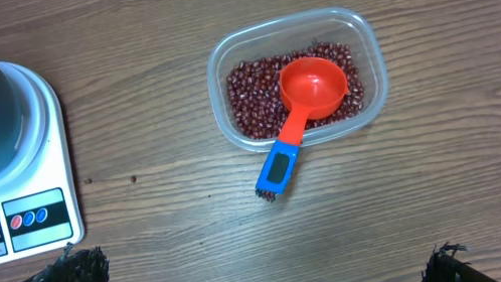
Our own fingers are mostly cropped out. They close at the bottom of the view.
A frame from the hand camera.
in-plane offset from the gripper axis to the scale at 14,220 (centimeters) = left 27.2 and down 14.2
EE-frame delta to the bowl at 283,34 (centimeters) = right 1.3, up 4.0 and forward 26.4
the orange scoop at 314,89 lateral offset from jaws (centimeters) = right 4.6
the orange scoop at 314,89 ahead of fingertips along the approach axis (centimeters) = 25.8
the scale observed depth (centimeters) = 34.5
